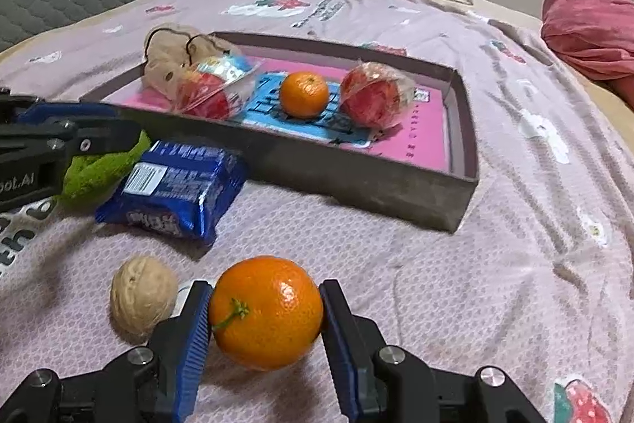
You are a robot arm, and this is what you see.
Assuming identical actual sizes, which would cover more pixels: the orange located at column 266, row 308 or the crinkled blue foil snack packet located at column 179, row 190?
the orange
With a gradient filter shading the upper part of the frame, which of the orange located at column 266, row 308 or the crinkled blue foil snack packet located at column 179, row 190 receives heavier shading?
the crinkled blue foil snack packet
